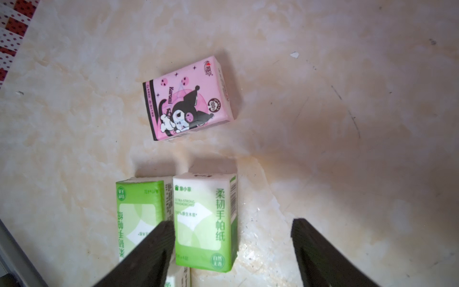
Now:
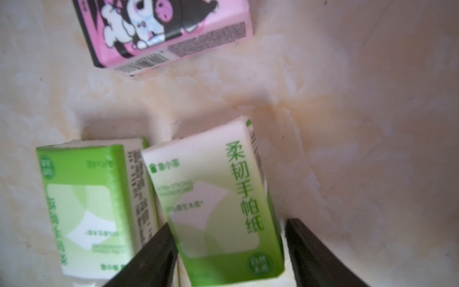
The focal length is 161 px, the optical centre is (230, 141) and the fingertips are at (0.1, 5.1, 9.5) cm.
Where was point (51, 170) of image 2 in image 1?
[123, 195]
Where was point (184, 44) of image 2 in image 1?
[198, 128]
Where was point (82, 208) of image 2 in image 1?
[138, 218]
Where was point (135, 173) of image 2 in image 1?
[168, 197]
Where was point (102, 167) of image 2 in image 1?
[152, 193]
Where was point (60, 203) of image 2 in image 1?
[125, 215]
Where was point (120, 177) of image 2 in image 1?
[161, 199]
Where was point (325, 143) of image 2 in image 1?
[280, 178]
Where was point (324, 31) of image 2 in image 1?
[272, 116]
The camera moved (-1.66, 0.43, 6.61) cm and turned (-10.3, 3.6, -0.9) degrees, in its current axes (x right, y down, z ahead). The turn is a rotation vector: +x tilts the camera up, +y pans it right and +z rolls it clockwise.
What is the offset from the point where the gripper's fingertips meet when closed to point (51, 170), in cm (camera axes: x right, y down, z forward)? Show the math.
Match in image 1: (123, 195)
Lens distortion: small
With the camera's turn undone = (123, 195) rotated by (10.3, -3.6, 0.9) degrees = (112, 164)
Disparity in x = 112 − 51 = 61 px
Pixels from centre = 112 − 230 = -118 px
Depth = (focal length × move right − pixels from centre × move ahead) / disparity = (161 × (-1.66) − (-118) × 6.61) / 61 = (-267.26 − (-779.98)) / 61 = 512.72 / 61 = 8.4 cm
Right of the camera = (x − centre x) × depth / focal length = (51 − 230) × 8.4 / 161 = -9.3 cm
Down from the camera = (y − centre y) × depth / focal length = (170 − 141) × 8.4 / 161 = 1.5 cm
Offset = (right, down, depth) − fingertips = (-9.3, 1.5, 8.4) − (0.1, 5.1, 9.5) = (-9.4, -3.6, -1.1) cm
Between the fingers? no
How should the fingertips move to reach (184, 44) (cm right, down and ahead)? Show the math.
Match in image 1: (198, 128)
Lens distortion: small, but non-square pixels can throw off triangulation
Depth ≈ 7.5 cm
Right of the camera ≈ -2.1 cm
Down from the camera ≈ -4.3 cm
Offset = (right, down, depth) − fingertips = (-2.1, -4.3, 7.5) − (0.1, 5.1, 9.5) = (-2.2, -9.4, -2.0) cm
Between the fingers? no
